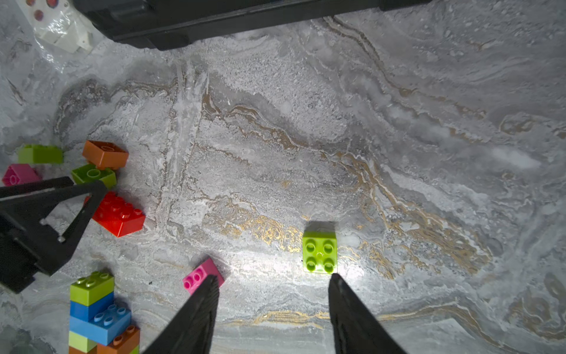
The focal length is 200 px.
Operator: how much sideways and how much vertical for the gripper to target the lime green brick at (91, 288)
Measure in cm. Reply in plain English.
Robot: The move is 23.0 cm to the left and 14.2 cm down.
Operator: How far must I translate sideways so my jaws align with the orange brick at (103, 154) in cm? Reply in plain English.
Robot: Looks like 20.2 cm to the left.
Operator: How far in front of the tool tip does the orange brick at (103, 154) sit along the tool axis, ignoring sideways offset in cm? Reply in plain English.
Robot: It's 15.2 cm.
